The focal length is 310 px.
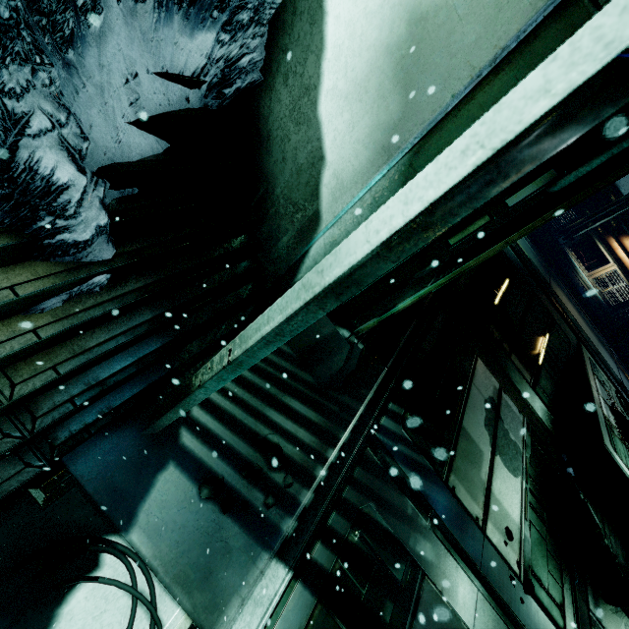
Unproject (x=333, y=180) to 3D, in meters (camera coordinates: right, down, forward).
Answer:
(0.12, -0.87, 2.05)

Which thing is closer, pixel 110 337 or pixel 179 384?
pixel 110 337

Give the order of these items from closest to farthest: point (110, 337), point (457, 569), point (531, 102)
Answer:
point (531, 102), point (110, 337), point (457, 569)

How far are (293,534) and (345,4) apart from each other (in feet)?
10.5

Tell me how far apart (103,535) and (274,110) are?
104 inches

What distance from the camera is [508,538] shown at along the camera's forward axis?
11.9 feet

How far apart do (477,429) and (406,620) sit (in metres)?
2.53

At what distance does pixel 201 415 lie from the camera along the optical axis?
2178 millimetres

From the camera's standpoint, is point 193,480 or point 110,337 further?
point 193,480

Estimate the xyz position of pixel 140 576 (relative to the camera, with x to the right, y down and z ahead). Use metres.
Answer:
(-0.91, 1.36, 1.63)

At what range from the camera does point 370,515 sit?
104 inches

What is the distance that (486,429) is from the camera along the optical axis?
445 cm

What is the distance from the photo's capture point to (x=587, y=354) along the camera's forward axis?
309 inches

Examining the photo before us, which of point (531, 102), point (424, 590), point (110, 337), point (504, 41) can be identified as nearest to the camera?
point (531, 102)

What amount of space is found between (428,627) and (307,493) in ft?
4.90

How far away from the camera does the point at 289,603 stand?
1993mm

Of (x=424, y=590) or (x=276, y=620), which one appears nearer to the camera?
(x=276, y=620)

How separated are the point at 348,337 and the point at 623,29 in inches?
89.9

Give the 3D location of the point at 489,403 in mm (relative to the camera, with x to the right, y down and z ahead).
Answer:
(2713, 1375, 4863)

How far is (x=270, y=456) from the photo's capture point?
229 centimetres

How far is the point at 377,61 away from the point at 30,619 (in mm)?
3088

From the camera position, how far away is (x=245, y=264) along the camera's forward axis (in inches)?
101

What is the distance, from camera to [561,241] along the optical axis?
11.4 metres
